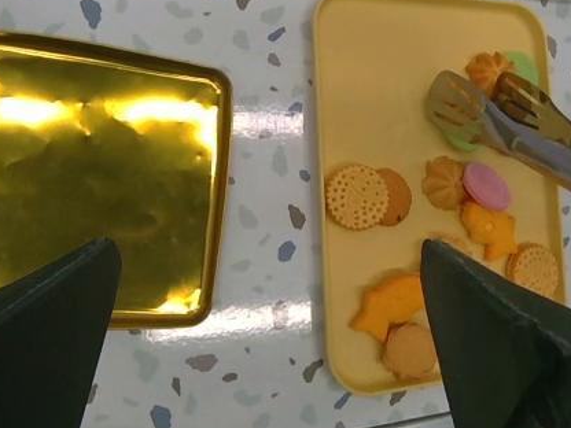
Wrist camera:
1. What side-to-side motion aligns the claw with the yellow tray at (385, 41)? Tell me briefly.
Probably 8.0 cm to the right.
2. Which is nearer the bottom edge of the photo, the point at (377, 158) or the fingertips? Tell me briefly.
The fingertips are nearer the bottom of the photo than the point at (377, 158).
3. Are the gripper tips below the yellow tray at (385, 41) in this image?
Yes.
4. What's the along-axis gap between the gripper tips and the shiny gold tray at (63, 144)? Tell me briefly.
15.5 cm or so.
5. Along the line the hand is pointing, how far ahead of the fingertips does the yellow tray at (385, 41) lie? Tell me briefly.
Looks like 27.2 cm.
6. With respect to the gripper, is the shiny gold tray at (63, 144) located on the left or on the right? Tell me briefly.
Left for the shiny gold tray at (63, 144).
